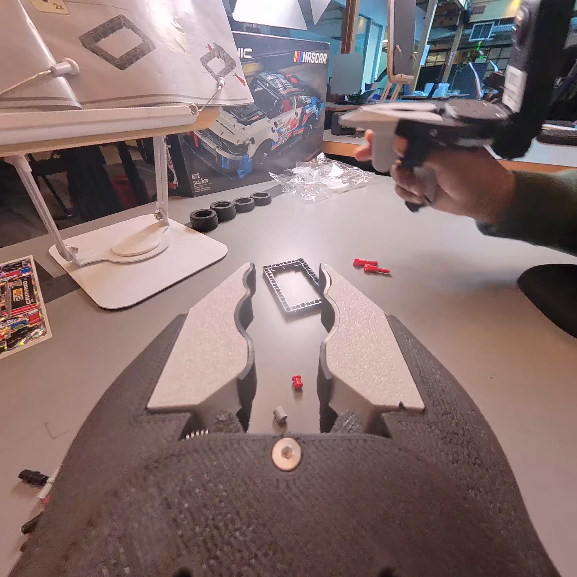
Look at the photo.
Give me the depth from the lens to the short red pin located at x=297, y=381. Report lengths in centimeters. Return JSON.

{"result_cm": 18.5}

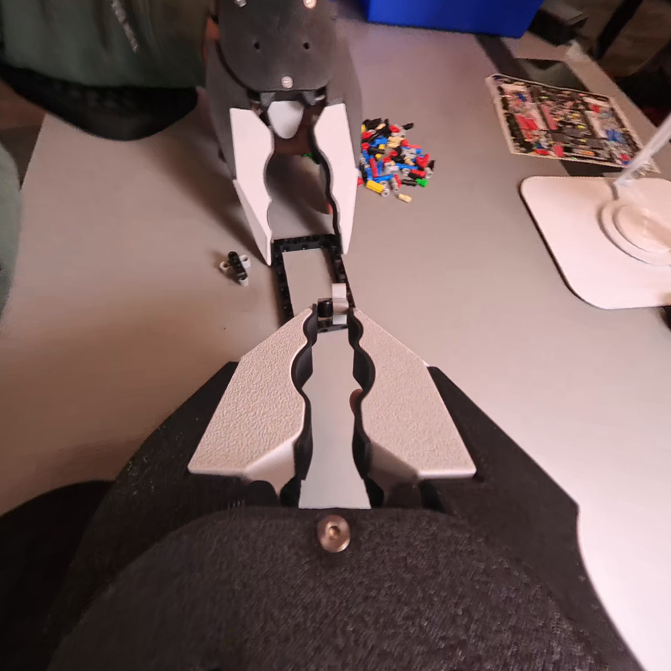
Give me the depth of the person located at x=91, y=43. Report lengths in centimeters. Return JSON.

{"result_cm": 24.2}

